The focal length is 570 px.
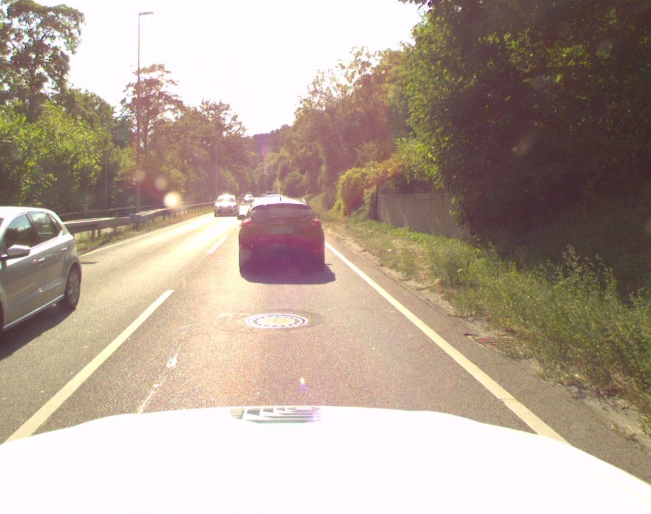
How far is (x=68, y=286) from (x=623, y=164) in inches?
382

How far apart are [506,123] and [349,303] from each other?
5960 millimetres

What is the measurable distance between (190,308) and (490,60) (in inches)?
330

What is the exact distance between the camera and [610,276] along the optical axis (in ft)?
26.4

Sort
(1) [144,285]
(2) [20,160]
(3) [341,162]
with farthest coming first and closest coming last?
(3) [341,162]
(2) [20,160]
(1) [144,285]

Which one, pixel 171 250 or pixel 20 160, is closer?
pixel 171 250

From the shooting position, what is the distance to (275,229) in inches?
439

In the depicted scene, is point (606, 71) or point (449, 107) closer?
point (606, 71)

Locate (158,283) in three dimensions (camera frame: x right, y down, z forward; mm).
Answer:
(-2988, 455, 9918)

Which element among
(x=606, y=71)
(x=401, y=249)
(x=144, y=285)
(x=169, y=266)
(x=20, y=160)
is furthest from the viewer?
(x=20, y=160)

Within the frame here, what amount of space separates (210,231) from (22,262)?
17272 mm

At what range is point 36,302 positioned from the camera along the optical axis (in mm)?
6926

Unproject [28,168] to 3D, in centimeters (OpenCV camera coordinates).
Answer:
(-1078, -311, 1932)

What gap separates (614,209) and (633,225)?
49.9 inches

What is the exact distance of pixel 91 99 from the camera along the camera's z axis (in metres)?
41.1

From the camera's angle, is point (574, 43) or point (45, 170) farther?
point (45, 170)

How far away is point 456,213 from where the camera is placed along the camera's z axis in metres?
13.4

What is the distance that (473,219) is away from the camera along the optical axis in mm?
13200

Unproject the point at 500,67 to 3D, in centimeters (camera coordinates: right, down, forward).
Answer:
(351, -385, 1175)

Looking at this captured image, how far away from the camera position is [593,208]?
1035 cm

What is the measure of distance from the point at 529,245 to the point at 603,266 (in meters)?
2.15

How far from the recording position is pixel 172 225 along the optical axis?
2892 centimetres

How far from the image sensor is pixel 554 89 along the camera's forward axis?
38.2 feet
